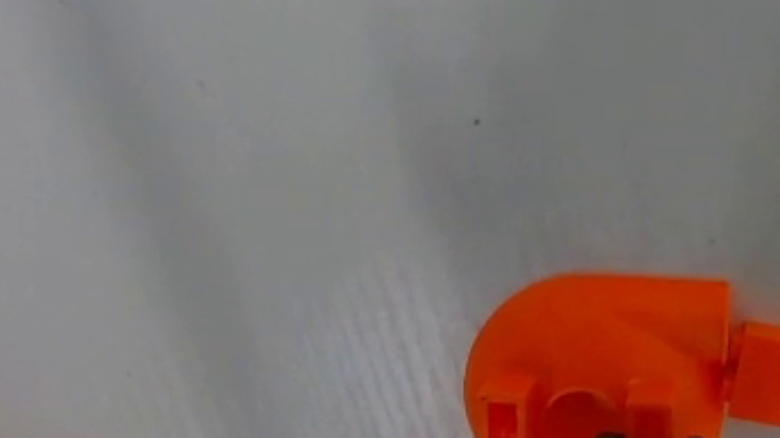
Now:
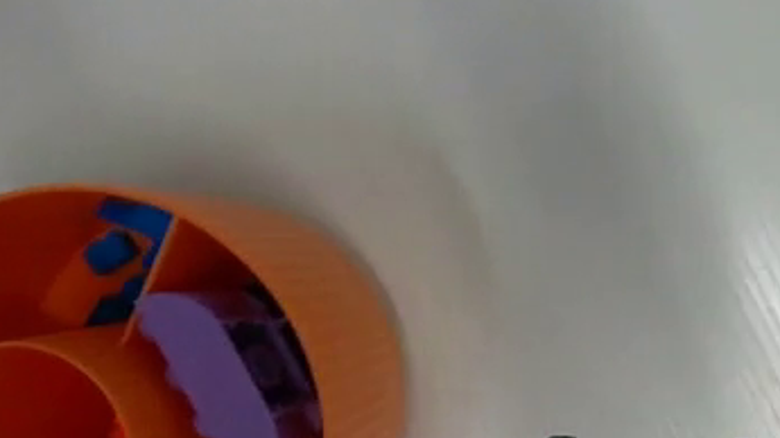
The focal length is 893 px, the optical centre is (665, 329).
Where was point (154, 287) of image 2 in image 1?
out of view
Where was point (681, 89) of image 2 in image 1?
out of view
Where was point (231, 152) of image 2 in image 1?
out of view
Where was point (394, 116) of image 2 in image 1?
out of view
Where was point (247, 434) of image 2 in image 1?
out of view
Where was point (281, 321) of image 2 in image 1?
out of view
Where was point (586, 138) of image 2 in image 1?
out of view
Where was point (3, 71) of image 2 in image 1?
out of view
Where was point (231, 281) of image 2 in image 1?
out of view
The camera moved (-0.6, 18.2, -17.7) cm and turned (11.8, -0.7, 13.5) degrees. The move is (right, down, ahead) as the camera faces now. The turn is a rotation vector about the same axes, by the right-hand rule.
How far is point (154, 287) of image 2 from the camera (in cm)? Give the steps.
In image 1: out of view, so can't triangulate
Depth ≈ 25.7 cm
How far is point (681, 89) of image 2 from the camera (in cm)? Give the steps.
In image 1: out of view, so can't triangulate
Depth ≈ 33.6 cm
